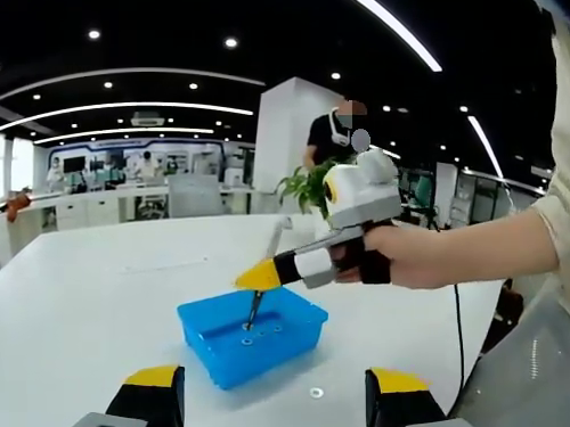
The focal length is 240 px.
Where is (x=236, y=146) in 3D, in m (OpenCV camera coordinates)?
(-1.086, -1.567, 5.317)

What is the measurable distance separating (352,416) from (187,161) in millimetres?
5468

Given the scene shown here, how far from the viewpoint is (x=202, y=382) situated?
20.9 cm

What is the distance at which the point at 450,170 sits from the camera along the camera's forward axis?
4866 mm

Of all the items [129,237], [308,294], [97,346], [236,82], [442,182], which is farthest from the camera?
[442,182]

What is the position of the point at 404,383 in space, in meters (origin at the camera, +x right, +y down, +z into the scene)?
(0.051, 0.068, 0.072)

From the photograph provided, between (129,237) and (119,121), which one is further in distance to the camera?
(119,121)

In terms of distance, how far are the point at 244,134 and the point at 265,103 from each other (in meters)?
1.785

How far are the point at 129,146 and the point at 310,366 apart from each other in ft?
18.651

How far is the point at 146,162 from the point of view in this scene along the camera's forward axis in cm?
460.9

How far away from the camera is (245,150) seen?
17.658 feet

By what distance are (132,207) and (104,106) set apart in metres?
2.232

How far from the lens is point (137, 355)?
22.4 cm

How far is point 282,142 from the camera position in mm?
3187

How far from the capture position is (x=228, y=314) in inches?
12.48

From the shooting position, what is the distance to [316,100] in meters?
3.178

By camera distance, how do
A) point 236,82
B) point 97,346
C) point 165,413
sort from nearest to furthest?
point 165,413, point 97,346, point 236,82

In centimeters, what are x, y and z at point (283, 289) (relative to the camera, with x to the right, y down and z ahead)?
(-0.2, 11.5, 35.1)

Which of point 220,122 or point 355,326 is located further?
point 220,122

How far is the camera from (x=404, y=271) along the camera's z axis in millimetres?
209

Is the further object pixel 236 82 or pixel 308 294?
pixel 236 82

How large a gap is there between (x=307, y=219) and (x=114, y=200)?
206.7 cm

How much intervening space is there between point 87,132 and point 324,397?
6324 mm
